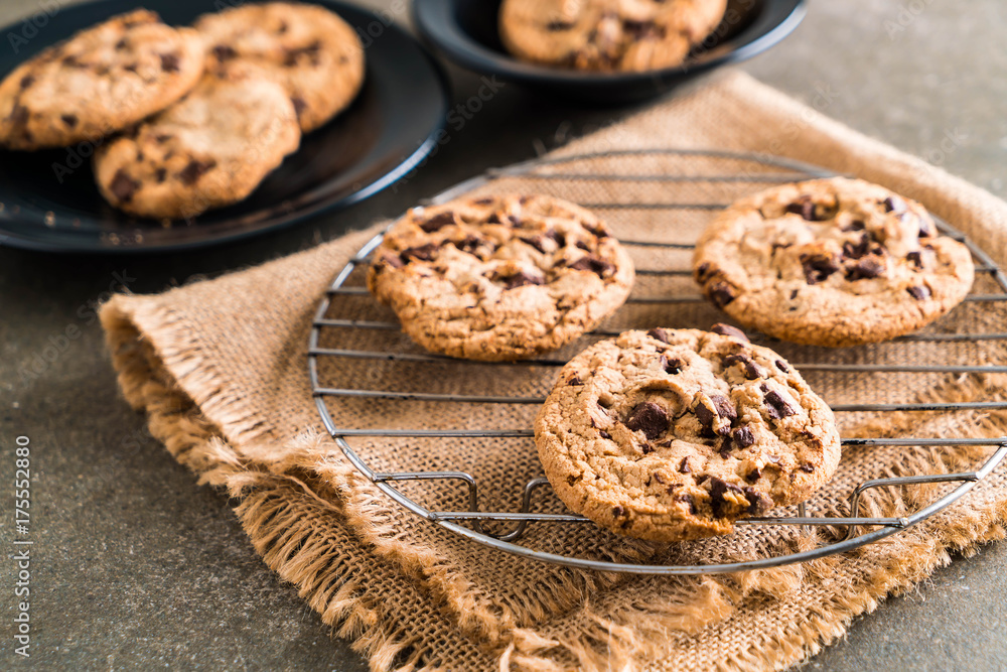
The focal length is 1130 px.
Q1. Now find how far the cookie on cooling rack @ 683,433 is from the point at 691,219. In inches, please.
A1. It's about 5.4 in.

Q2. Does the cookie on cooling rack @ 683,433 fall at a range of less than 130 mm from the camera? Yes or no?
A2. no

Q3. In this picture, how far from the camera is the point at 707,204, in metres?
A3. That's 0.432 m.

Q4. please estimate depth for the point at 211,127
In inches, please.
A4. Approximately 17.0 in.

